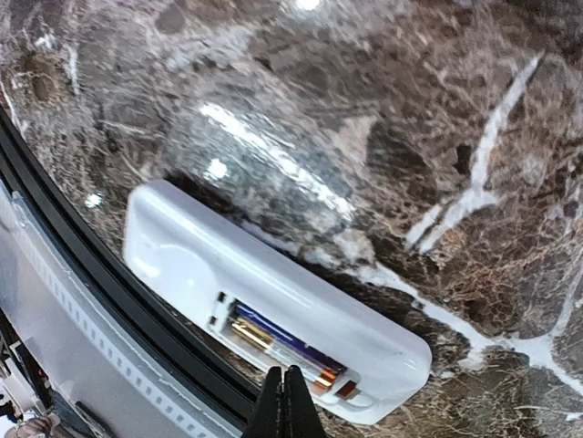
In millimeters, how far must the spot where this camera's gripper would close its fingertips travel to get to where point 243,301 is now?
29

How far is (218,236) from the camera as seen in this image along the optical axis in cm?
10.5

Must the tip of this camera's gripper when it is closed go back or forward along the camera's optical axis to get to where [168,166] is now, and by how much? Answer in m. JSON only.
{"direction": "forward", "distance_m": 0.029}

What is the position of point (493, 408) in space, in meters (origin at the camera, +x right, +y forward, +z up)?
(0.091, 0.097, -0.081)

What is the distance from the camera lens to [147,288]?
0.16 metres

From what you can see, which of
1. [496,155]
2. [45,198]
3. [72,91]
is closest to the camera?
[496,155]

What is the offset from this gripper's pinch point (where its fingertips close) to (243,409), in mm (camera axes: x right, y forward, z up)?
(-24, 68, -60)

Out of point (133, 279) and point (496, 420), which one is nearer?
point (496, 420)

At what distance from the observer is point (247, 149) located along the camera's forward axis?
0.10m

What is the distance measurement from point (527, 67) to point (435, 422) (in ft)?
0.47

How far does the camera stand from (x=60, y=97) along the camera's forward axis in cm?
14.3

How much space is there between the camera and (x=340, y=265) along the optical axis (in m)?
0.10

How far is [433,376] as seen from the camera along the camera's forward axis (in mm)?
104

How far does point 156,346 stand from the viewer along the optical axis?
0.588 feet

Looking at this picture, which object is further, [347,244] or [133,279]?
[133,279]

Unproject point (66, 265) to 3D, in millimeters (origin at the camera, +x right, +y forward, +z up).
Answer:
(-163, 195, -34)

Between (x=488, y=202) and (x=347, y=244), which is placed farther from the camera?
(x=347, y=244)

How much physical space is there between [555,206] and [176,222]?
0.413 ft

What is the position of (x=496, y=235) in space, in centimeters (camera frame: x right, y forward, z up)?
(6.5, 8.0, -0.5)

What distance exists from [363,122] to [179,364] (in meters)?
0.17

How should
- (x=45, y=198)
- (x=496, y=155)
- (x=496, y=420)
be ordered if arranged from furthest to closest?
(x=45, y=198) → (x=496, y=420) → (x=496, y=155)

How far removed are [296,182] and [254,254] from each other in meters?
0.03

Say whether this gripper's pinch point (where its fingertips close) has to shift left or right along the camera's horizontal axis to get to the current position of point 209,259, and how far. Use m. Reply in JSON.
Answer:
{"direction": "left", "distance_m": 0.025}

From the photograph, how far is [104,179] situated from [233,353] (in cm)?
11.2

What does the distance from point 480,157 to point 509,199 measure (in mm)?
16

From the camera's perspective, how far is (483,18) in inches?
2.42

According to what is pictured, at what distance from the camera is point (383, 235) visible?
0.313 ft
